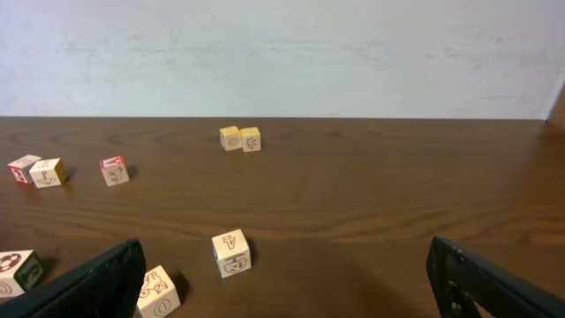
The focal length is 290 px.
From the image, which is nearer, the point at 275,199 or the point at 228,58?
the point at 275,199

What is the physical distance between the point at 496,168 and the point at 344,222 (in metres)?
0.276

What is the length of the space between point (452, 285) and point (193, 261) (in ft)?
0.872

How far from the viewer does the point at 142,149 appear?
49.0 centimetres

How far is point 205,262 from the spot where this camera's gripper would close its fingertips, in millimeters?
228

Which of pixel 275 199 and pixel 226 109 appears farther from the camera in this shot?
pixel 226 109

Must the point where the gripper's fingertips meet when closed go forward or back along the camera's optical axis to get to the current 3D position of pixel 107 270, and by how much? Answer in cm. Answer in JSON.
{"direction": "back", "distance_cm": 1.9}

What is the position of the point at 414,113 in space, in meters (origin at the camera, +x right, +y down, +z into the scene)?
(0.268, -0.088, 0.569)

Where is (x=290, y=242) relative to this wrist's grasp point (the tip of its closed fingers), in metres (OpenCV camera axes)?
(0.011, 0.059, 0.222)

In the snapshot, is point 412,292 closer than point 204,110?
Yes

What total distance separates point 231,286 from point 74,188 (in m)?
0.288

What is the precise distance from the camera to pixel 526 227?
1.075ft

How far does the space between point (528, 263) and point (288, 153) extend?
0.324 meters

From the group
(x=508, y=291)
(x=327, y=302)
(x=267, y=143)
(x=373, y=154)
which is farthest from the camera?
(x=267, y=143)

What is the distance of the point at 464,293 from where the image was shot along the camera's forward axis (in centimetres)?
7.7

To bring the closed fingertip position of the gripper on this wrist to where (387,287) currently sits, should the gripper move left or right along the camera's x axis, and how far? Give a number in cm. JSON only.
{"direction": "right", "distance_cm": 10.1}

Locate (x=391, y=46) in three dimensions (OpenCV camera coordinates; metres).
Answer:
(0.199, -0.198, 0.507)

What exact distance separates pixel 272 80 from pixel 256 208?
0.280 m

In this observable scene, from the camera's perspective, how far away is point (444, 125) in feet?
1.828

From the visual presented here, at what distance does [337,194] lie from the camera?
0.385 m

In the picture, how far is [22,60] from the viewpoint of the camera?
1.812 feet

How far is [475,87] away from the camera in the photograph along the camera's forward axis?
1.762 ft

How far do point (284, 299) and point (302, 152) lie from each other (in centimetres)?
26.1

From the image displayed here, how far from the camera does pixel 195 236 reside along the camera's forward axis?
327 millimetres

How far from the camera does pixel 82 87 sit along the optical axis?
22.62 inches

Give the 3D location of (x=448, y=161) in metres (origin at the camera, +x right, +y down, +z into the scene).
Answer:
(0.268, 0.005, 0.451)

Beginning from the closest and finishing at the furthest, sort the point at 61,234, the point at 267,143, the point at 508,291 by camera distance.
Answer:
the point at 508,291 → the point at 61,234 → the point at 267,143
